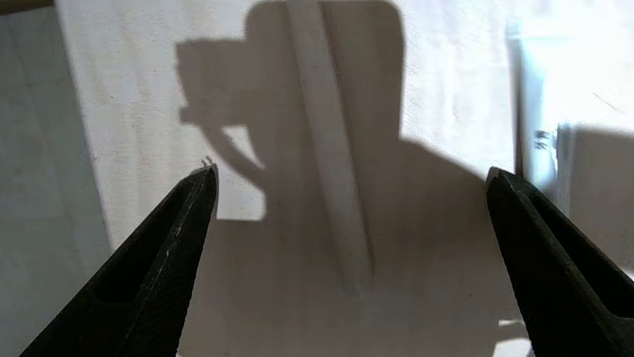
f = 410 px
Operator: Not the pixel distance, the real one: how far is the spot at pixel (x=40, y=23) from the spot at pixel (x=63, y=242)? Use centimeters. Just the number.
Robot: 51.2
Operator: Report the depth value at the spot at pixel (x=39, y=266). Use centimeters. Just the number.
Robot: 105.1
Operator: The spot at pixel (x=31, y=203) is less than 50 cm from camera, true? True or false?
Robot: false
